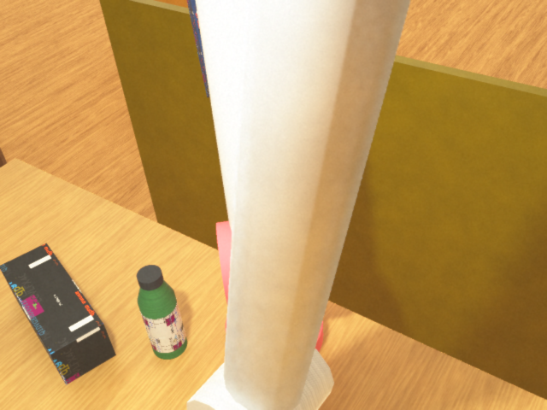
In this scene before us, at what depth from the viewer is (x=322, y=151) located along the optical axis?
31.5cm

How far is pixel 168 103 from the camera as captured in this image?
1301 millimetres

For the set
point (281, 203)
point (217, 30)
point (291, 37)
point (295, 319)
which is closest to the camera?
point (291, 37)

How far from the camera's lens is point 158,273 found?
72.2 centimetres

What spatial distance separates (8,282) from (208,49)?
461mm

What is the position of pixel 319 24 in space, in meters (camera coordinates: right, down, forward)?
(0.020, -0.077, 0.262)

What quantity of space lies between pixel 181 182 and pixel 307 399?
931 mm

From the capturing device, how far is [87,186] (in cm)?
216.8

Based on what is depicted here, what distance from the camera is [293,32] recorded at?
10.57 inches

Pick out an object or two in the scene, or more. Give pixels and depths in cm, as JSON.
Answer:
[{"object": "box", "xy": [58, 313], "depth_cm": 78.1}, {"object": "bottle", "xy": [161, 313], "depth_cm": 73.8}]

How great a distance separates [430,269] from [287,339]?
0.738m

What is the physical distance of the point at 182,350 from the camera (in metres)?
0.799

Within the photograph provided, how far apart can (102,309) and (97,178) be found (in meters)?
1.412

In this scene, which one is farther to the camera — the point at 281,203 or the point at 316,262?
the point at 316,262

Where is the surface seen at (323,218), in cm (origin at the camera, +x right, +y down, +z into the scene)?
(2.9, 0.8, 35.7)

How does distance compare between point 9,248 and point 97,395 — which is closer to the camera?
point 97,395

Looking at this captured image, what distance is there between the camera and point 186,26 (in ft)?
3.722

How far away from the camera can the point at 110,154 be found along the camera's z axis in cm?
231.2
